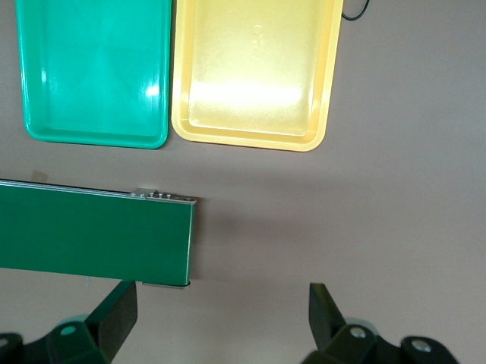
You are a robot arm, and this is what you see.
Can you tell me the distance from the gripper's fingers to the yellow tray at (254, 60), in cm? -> 44.2 centimetres
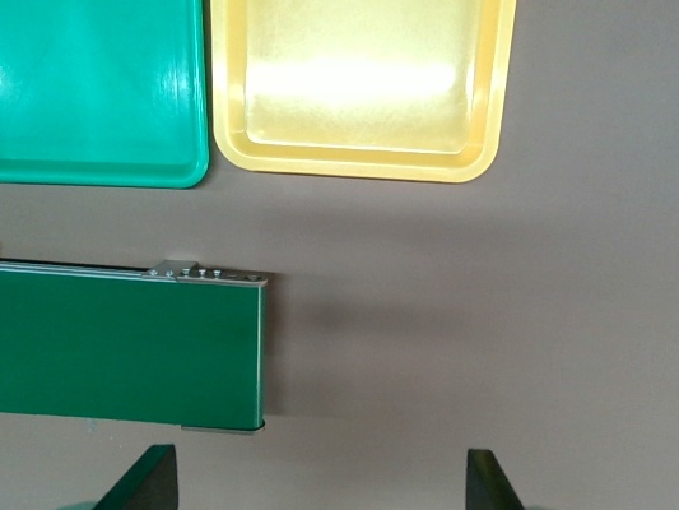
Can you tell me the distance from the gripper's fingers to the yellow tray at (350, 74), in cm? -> 39.8 centimetres
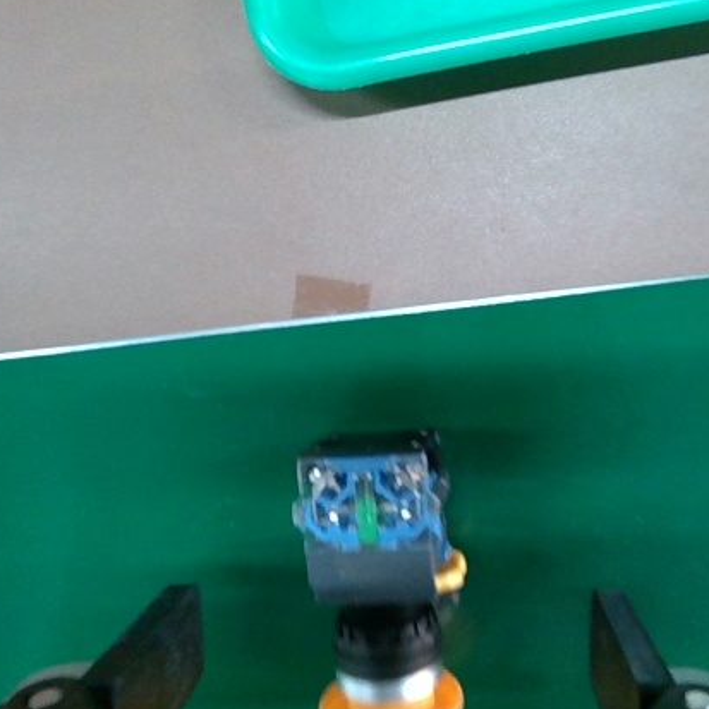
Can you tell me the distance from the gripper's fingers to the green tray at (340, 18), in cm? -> 20.3 centimetres
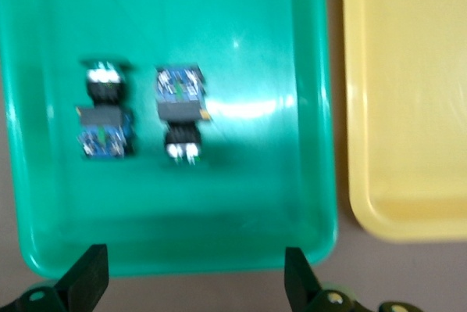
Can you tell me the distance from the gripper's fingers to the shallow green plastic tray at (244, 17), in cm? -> 18.7 centimetres
